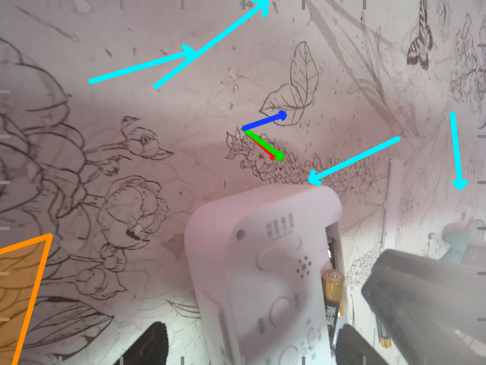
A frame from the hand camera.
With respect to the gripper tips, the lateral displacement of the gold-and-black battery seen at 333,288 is 4.1 centimeters right.
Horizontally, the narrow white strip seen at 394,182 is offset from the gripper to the right.
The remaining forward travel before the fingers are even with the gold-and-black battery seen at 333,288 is 2.6 centimeters.
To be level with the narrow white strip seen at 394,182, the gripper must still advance 17.1 centimeters.
